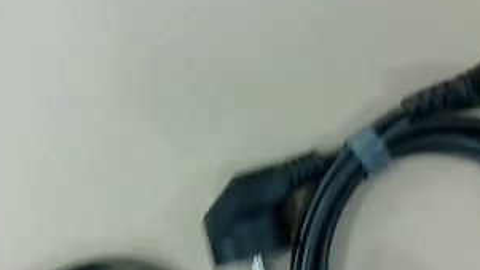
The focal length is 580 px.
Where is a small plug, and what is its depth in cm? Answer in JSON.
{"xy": [247, 218], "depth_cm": 24.2}
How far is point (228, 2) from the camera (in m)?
0.289
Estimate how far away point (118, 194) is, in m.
0.284
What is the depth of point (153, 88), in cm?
28.8
